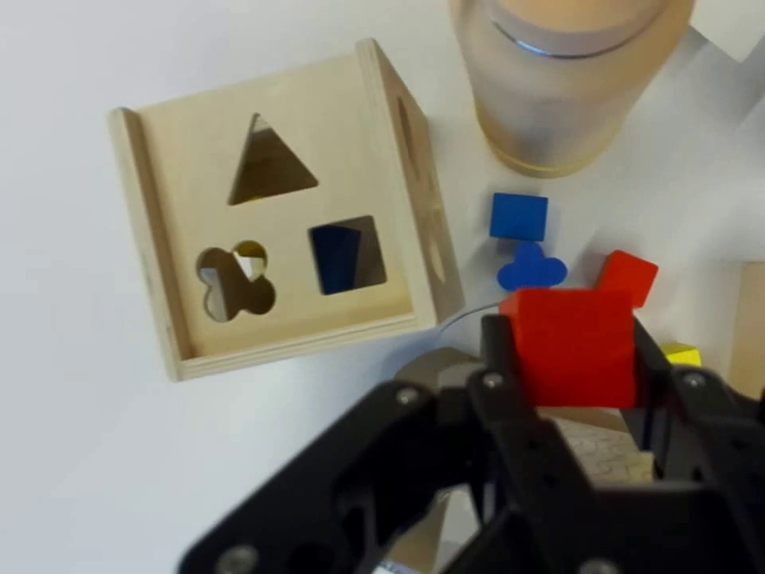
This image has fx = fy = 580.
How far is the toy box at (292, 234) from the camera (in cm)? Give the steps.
True size ≈ 13.7 cm
Endpoints: (256, 79), (320, 349)
Apparent size = √((320 − 256)² + (349 − 79)²) = 277 px
Distance = focal length × true size / apparent size = 580 × 13.7 / 277 = 28.7 cm
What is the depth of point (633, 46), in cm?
19.2
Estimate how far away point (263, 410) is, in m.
0.434
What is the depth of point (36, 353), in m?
0.452
